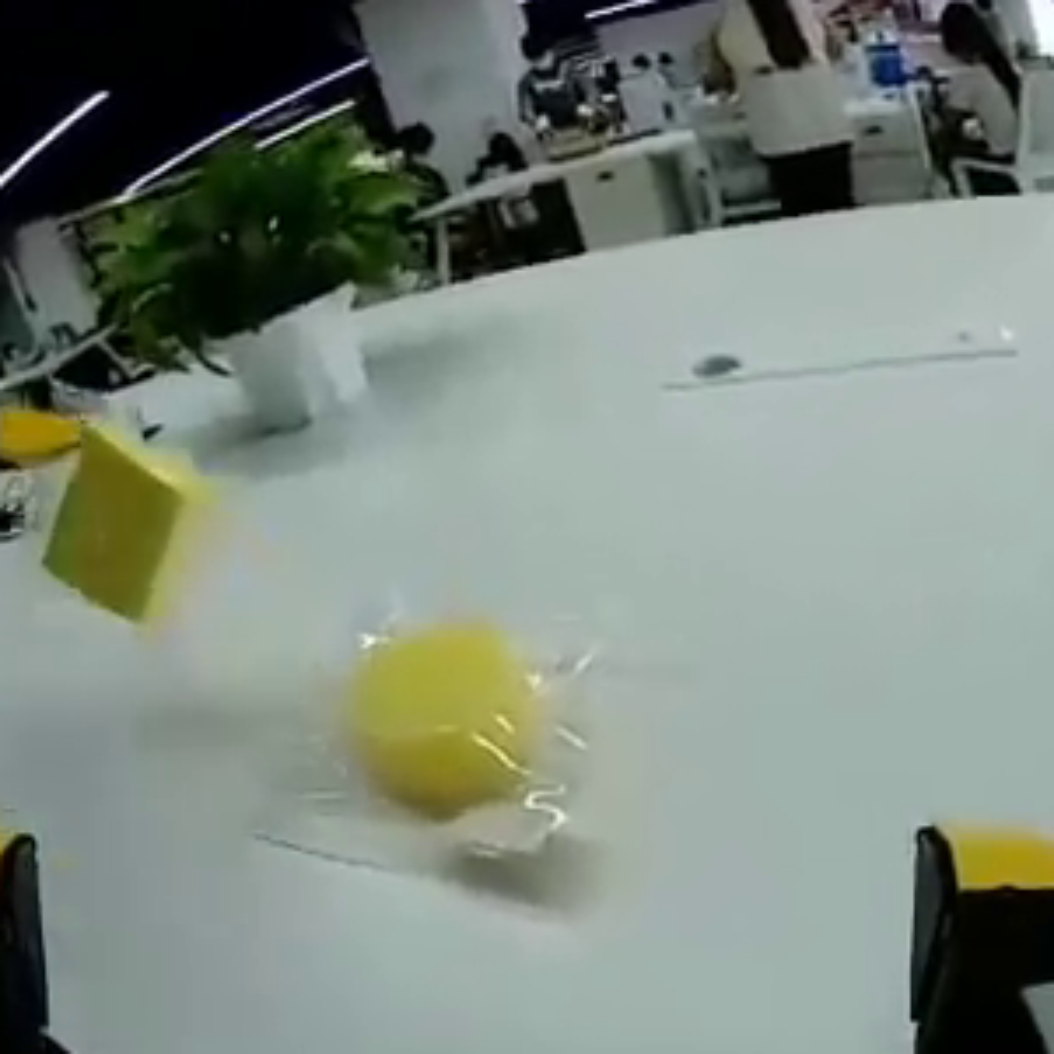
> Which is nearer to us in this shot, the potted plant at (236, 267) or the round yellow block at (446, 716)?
The round yellow block is closer to the camera.
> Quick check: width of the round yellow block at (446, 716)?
Looks like 7.8 centimetres.
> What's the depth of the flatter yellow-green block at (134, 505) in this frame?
Close to 33.7 centimetres.
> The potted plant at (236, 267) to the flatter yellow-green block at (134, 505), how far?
~44.7 centimetres
